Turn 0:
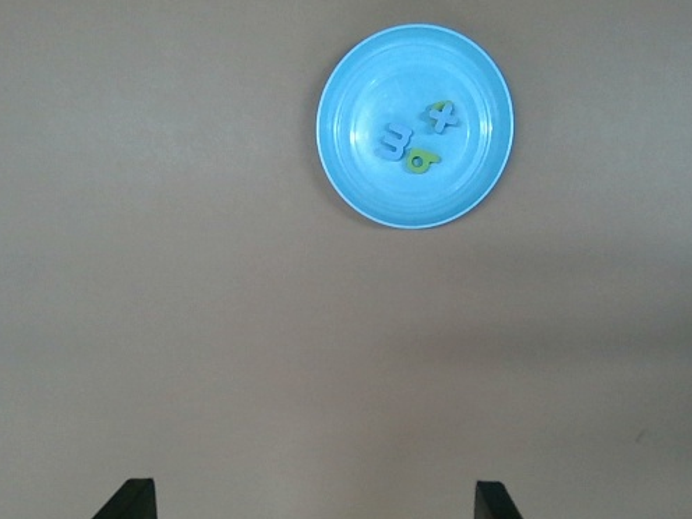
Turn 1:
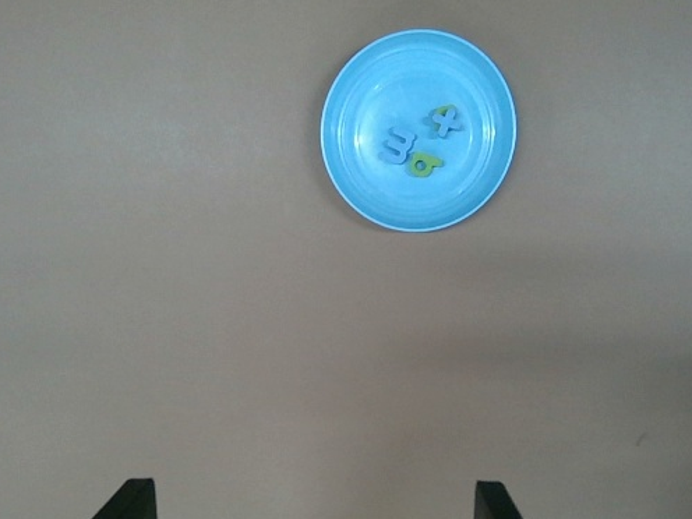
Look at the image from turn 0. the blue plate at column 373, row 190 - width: 0.201 m
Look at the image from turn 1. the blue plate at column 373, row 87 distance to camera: 0.559 m
